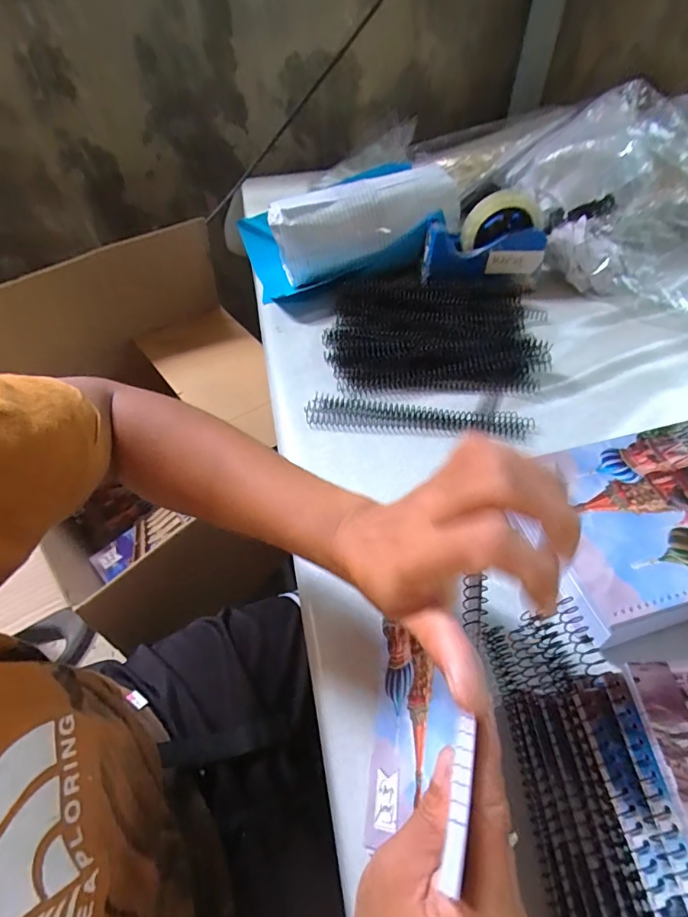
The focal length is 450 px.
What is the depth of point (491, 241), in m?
0.551
